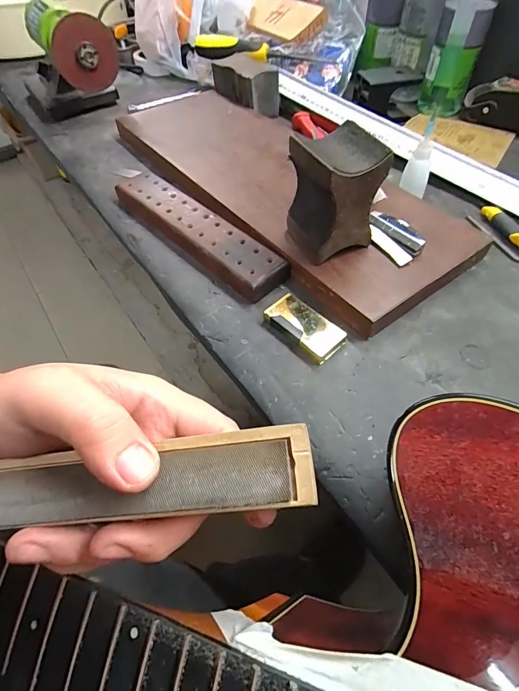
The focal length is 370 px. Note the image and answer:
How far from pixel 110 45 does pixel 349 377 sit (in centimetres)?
57.6

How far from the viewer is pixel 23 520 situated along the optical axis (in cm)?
16.1

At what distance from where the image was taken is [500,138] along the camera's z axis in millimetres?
520

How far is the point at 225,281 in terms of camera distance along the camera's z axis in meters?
0.365

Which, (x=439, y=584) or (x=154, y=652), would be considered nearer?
(x=439, y=584)

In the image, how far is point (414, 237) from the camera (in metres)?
0.342

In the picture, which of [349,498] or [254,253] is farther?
[254,253]

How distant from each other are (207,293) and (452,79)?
0.504m

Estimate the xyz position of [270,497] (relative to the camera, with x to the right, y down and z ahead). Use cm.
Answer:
(0.5, 6.1, 14.8)

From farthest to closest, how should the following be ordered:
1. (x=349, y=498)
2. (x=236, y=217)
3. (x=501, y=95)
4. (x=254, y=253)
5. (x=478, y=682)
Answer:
(x=501, y=95), (x=236, y=217), (x=254, y=253), (x=349, y=498), (x=478, y=682)

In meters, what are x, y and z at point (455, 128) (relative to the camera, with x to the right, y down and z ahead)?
(0.285, -0.315, 0.536)

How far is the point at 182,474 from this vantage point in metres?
0.157

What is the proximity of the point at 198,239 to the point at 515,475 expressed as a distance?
0.330 meters

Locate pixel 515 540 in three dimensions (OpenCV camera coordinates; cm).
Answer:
(9.1, 6.9, 13.0)

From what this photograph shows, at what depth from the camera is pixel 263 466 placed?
15.4 centimetres

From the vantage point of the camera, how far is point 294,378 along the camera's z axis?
302 millimetres

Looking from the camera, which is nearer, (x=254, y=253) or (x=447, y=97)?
(x=254, y=253)

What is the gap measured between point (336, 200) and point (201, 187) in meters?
0.200

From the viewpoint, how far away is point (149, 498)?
0.156 metres

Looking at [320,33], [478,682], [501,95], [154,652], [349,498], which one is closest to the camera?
[478,682]

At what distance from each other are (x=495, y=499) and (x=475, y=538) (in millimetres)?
16

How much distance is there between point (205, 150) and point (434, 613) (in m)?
0.517

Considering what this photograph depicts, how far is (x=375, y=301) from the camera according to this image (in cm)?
31.8
